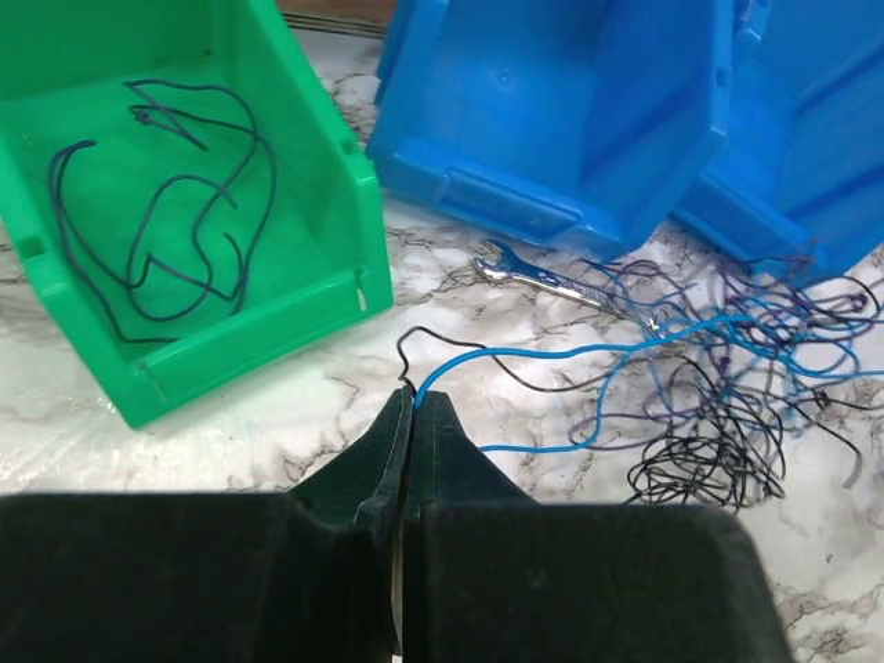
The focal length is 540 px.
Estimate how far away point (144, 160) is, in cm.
25.9
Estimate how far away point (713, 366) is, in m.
0.353
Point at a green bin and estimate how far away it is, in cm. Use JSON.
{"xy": [290, 311], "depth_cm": 22.3}
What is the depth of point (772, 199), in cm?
41.5
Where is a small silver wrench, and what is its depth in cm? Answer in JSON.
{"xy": [511, 268], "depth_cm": 31.3}
